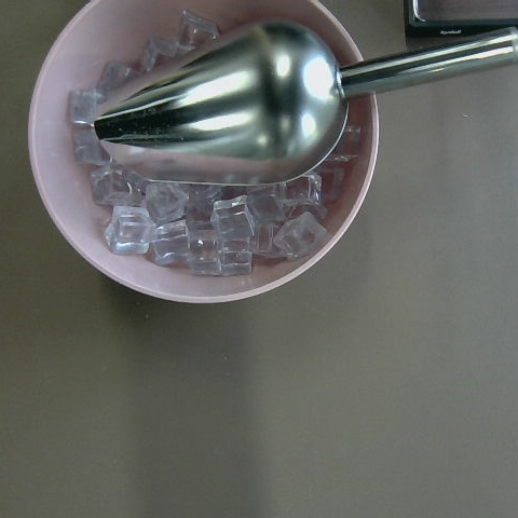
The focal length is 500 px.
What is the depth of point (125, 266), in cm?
30.2
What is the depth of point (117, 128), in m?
0.290
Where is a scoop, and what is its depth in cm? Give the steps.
Location: (249, 112)
Opposite edges: (277, 22), (336, 142)
Size in pixels = sqrt((336 - 277)^2 + (142 - 22)^2) = 134 px
True size ≈ 7.4 cm
Distance = focal length * true size / size in pixels = 500 * 7.4 / 134 = 27.6 cm
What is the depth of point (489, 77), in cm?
39.5
